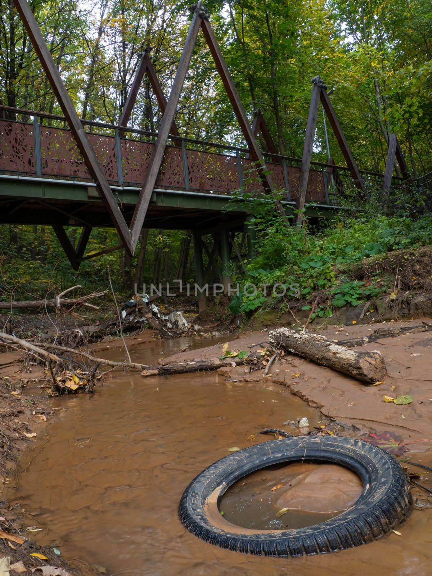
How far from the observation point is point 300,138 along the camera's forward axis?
2009 cm

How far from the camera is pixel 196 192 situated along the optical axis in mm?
10703

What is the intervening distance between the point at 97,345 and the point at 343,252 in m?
6.69

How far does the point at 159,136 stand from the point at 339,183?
8.10 metres

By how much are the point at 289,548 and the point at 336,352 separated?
3.33 m

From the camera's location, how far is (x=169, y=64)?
1772 cm

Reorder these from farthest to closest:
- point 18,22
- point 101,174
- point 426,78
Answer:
1. point 18,22
2. point 101,174
3. point 426,78

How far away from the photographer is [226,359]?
677 centimetres

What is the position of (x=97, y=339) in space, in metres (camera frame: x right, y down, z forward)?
(-3.28, 1.43, 10.96)

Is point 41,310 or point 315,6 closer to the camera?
point 41,310

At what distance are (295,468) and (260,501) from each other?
0.50 metres

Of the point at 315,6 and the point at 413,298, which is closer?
the point at 413,298

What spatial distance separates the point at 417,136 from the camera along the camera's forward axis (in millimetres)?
23359

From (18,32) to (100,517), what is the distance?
18495 millimetres

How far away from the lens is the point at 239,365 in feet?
21.4

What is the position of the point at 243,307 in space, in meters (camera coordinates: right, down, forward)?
(0.70, 0.51, 10.25)

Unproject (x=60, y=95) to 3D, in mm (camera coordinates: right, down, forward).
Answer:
(-3127, -3866, 7961)

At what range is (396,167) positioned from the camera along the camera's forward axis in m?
20.5

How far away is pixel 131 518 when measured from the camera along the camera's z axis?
266 centimetres

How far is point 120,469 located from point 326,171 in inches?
530

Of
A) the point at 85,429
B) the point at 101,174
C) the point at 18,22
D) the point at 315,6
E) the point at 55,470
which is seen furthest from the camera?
the point at 315,6

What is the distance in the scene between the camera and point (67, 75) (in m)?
19.2

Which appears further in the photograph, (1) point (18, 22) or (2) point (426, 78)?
(1) point (18, 22)
